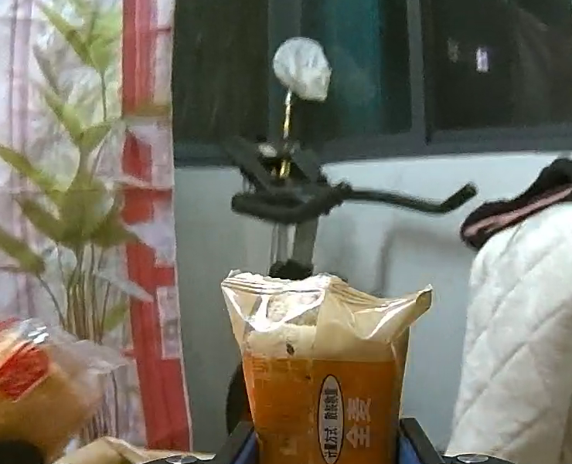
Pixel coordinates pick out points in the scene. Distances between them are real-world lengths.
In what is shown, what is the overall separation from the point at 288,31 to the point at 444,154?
0.78m

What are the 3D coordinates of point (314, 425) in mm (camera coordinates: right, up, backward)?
(6, -41, -118)

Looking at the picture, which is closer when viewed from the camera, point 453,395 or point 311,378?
point 311,378

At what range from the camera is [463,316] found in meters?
1.26

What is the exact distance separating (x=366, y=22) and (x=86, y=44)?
37.49 inches

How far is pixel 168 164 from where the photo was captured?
1146 millimetres

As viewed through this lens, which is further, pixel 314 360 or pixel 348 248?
pixel 348 248

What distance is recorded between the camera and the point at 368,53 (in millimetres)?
1688

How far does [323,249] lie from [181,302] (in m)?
0.41

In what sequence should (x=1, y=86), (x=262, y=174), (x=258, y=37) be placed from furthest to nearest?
(x=258, y=37), (x=262, y=174), (x=1, y=86)

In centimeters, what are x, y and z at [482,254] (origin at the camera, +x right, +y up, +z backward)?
(30.0, -3.1, -84.8)

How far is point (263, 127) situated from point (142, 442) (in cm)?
108.1

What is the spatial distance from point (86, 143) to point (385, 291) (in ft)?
2.69

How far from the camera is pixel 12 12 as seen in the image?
929mm

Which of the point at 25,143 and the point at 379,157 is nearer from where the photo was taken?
the point at 25,143

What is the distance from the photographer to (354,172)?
153.0 cm

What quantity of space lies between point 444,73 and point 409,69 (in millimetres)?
134

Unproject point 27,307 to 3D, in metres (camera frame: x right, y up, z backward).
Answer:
(-0.472, -0.126, -0.971)

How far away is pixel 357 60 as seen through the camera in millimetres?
1722

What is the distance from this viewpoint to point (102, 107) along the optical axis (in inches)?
41.52

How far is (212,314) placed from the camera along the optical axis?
160.7cm

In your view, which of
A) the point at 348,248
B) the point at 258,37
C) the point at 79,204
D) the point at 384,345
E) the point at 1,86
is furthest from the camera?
the point at 258,37

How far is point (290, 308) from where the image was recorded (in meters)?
0.13
